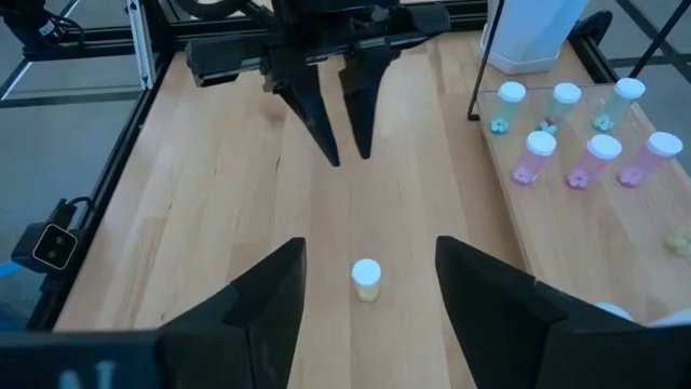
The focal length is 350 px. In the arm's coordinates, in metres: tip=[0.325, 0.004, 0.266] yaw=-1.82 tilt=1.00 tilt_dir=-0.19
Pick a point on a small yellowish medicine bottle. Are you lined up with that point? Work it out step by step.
Small yellowish medicine bottle: pixel (365, 273)
Where the gripper would land if lowered vertically: (382, 382)
Gap right in the image ≈ -0.011 m
Gap up in the image ≈ 0.082 m
Image right, in the arm's axes = (cos(yaw), sin(yaw)) = (cos(-1.82), sin(-1.82)) = (-0.247, -0.969)
Image up, in the arm's axes = (-sin(yaw), cos(yaw)) = (0.969, -0.247)
Move = gap right · image right + gap up · image up = -0.011 · (-0.247, -0.969) + 0.082 · (0.969, -0.247) = (0.082, -0.010) m
Goal = tip + move = (0.325, 0.004) + (0.082, -0.010) = (0.407, -0.006) m
Distance to move = √(0.082² + (-0.010)²) = 0.083 m
Lined up (within 0.02 m)? 0.083 ≥ 0.02, so no
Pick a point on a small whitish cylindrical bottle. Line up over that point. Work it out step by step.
Small whitish cylindrical bottle: pixel (629, 88)
Where the gripper would land if lowered vertically: (382, 382)
Gap right in the image ≈ 0.286 m
Gap up in the image ≈ 0.263 m
Image right, in the arm's axes = (cos(yaw), sin(yaw)) = (cos(-1.82), sin(-1.82)) = (-0.247, -0.969)
Image up, in the arm's axes = (-sin(yaw), cos(yaw)) = (0.969, -0.247)
Move = gap right · image right + gap up · image up = 0.286 · (-0.247, -0.969) + 0.263 · (0.969, -0.247) = (0.184, -0.342) m
Goal = tip + move = (0.325, 0.004) + (0.184, -0.342) = (0.509, -0.338) m
Distance to move = √(0.184² + (-0.342)²) = 0.388 m
Lined up before moving (within 0.02 m)? 0.388 ≥ 0.02, so no
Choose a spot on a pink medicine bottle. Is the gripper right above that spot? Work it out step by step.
Pink medicine bottle: pixel (541, 142)
Where the gripper would land if lowered vertically: (382, 382)
Gap right in the image ≈ 0.168 m
Gap up in the image ≈ 0.191 m
Image right, in the arm's axes = (cos(yaw), sin(yaw)) = (cos(-1.82), sin(-1.82)) = (-0.247, -0.969)
Image up, in the arm's axes = (-sin(yaw), cos(yaw)) = (0.969, -0.247)
Move = gap right · image right + gap up · image up = 0.168 · (-0.247, -0.969) + 0.191 · (0.969, -0.247) = (0.144, -0.210) m
Goal = tip + move = (0.325, 0.004) + (0.144, -0.210) = (0.469, -0.206) m
Distance to move = √(0.144² + (-0.210)²) = 0.255 m
Lined up (within 0.02 m)? 0.255 ≥ 0.02, so no
